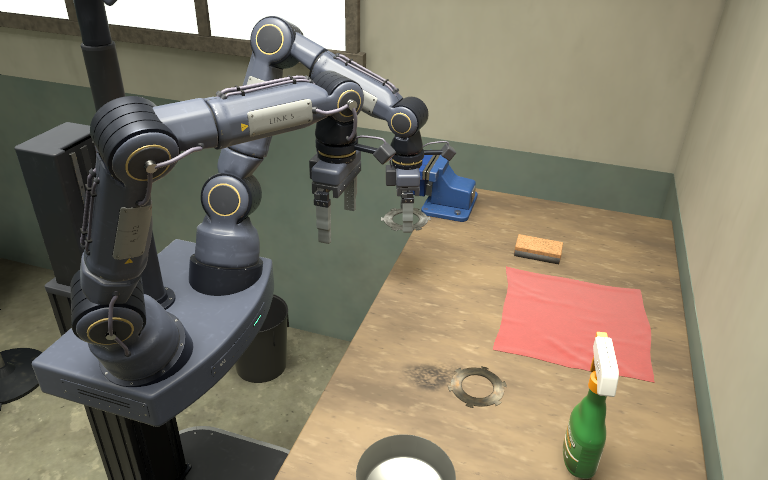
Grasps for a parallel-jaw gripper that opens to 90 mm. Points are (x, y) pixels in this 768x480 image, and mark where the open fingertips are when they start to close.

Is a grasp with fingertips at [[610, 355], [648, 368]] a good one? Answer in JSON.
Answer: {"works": false, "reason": "finger_hits_object"}

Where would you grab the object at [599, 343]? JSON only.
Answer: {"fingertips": [[584, 365], [620, 369]]}

